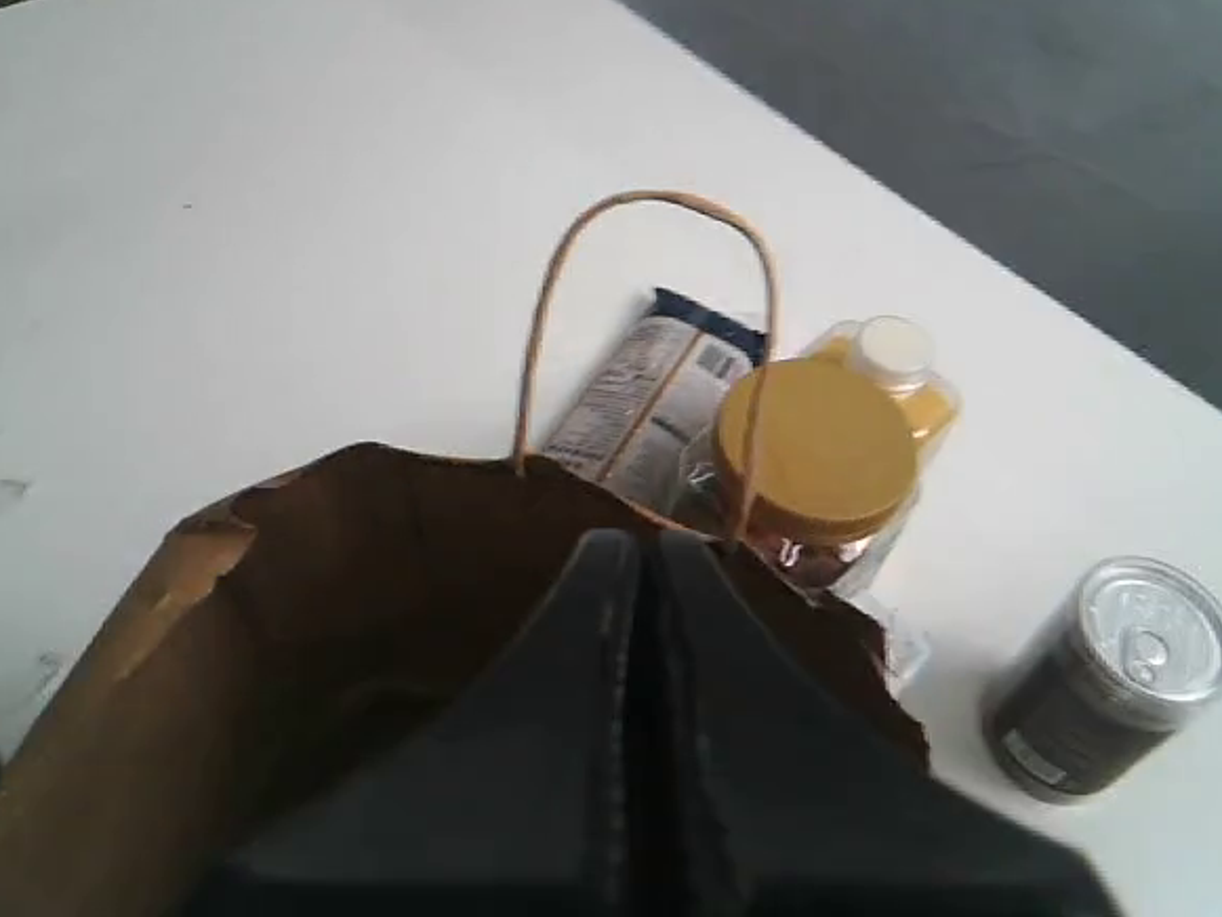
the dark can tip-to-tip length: 0.136 meters
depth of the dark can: 0.461 meters
